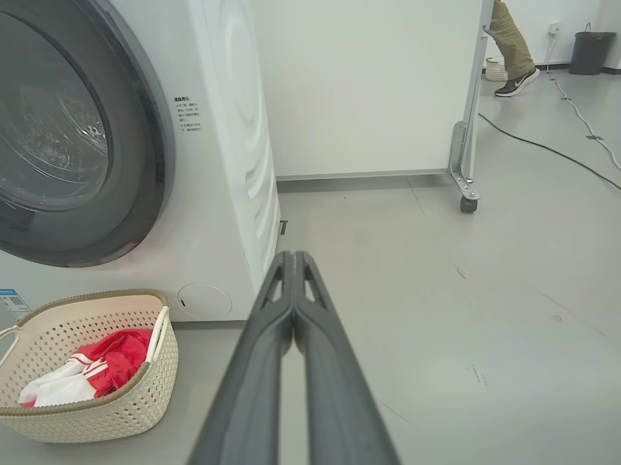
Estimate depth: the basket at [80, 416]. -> Approx. 409 mm
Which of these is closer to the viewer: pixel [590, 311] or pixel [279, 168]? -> Pixel [590, 311]
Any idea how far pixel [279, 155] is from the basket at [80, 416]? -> Approx. 899 mm
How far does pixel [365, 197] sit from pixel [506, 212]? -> Approx. 415 mm
